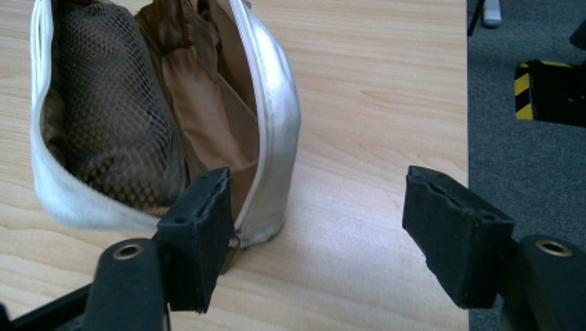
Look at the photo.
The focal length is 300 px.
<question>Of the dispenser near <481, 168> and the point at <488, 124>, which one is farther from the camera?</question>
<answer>no dispenser in this image</answer>
